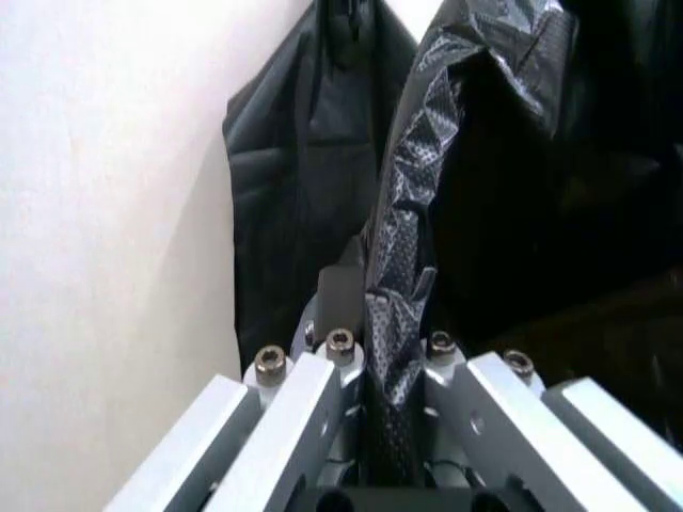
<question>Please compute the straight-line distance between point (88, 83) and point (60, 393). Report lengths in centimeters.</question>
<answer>21.9</answer>
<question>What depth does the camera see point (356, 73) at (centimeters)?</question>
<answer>36.9</answer>
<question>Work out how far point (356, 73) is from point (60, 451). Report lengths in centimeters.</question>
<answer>41.4</answer>
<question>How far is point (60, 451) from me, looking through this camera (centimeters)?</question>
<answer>33.8</answer>
